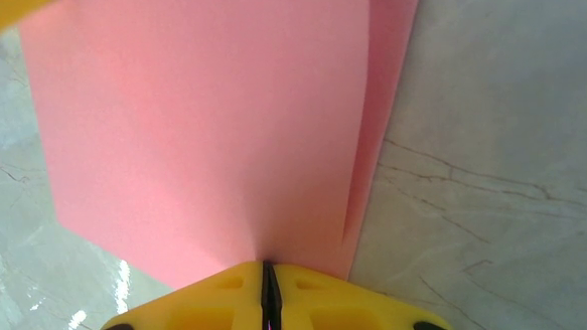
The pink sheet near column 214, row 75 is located 2.0 inches from the end effector's fingertips.
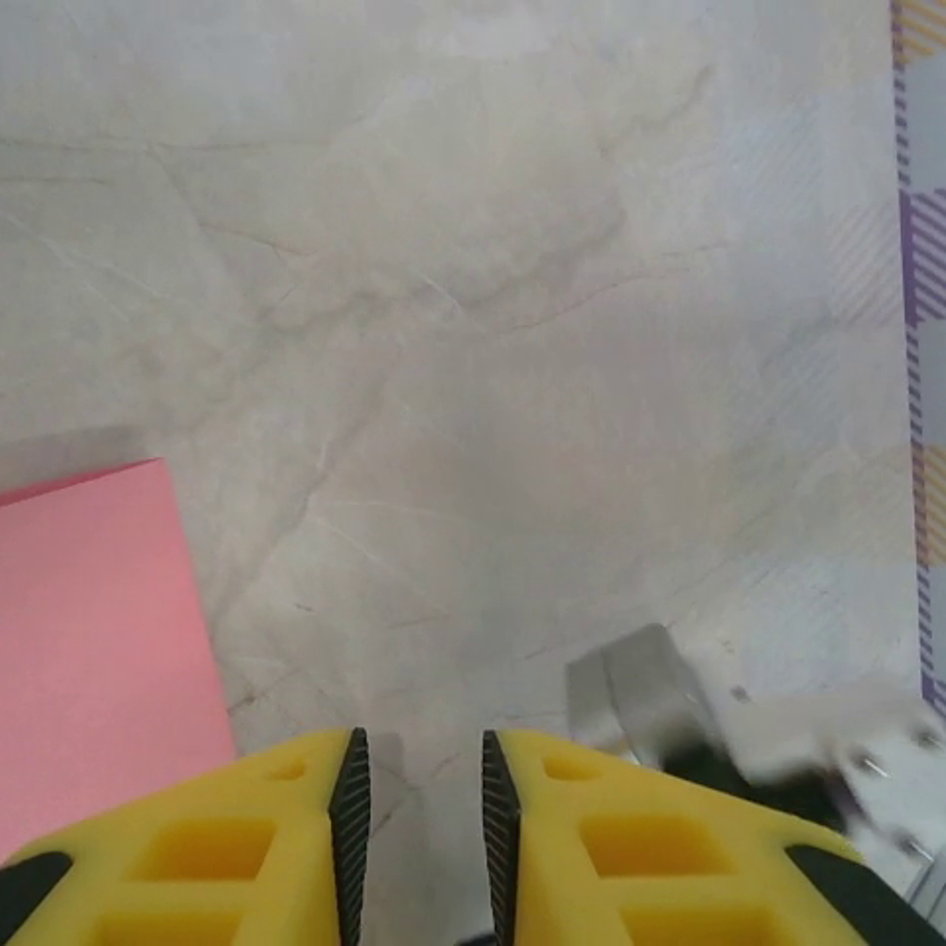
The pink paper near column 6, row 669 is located 3.4 inches from the end effector's fingertips.
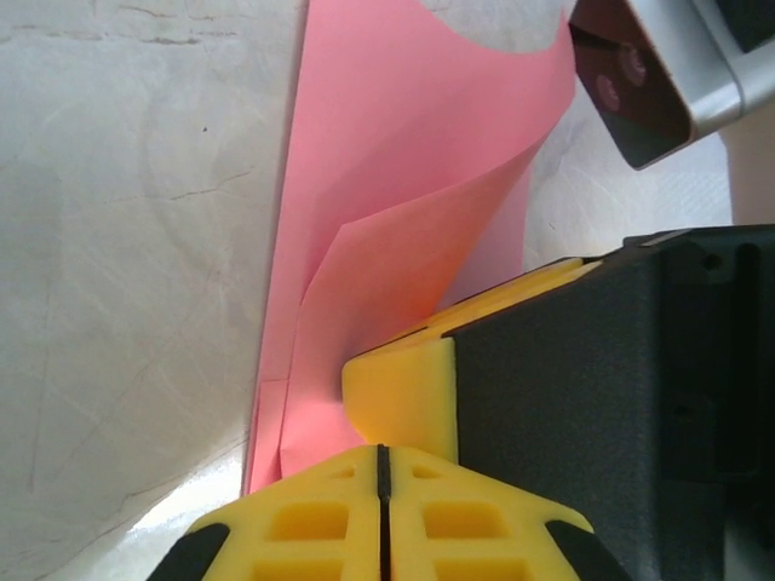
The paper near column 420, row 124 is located 3.5 inches from the end effector's fingertips.
